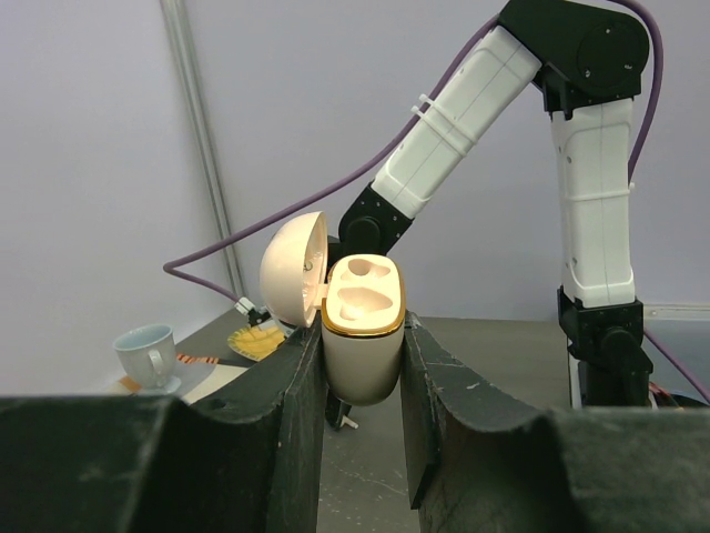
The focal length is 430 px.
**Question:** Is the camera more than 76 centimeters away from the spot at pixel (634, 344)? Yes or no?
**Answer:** No

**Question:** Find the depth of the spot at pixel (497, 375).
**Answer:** The camera is 60.5 centimeters from the spot at pixel (497, 375).

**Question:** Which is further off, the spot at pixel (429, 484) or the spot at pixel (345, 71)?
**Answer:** The farther one is the spot at pixel (345, 71).

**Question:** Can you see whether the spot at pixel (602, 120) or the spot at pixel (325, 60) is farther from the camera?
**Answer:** The more distant is the spot at pixel (325, 60).

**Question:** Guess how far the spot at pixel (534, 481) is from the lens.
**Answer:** 3.6 centimeters from the camera.

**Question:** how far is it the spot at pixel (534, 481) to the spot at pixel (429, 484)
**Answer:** Best guess: 3.9 centimeters.

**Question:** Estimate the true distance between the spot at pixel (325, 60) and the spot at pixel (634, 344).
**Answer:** It comes to 68.1 centimeters.

